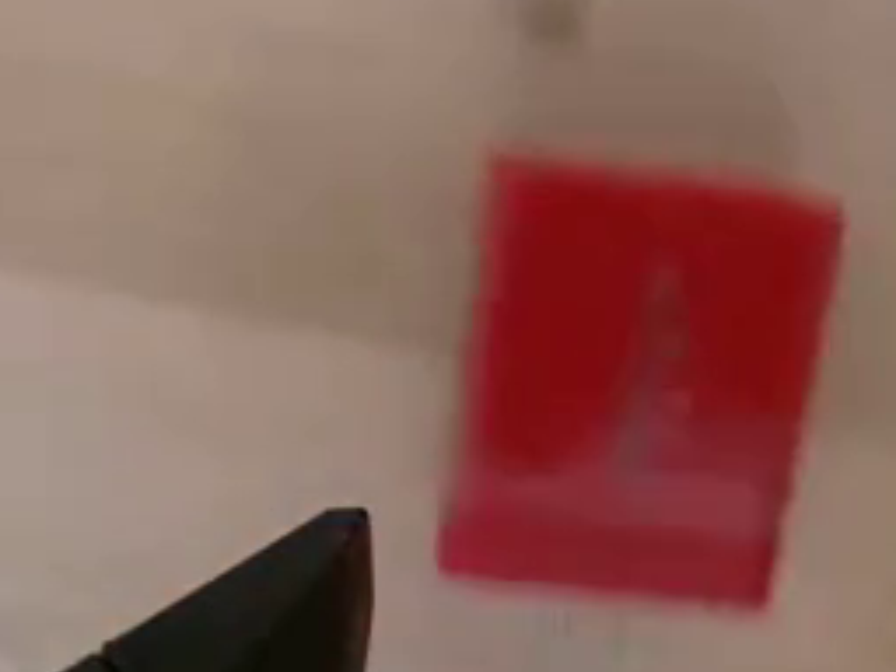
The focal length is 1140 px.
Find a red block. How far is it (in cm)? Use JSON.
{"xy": [642, 379], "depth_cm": 14.1}
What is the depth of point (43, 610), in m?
0.176
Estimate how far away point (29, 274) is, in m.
0.162
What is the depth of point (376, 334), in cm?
16.7
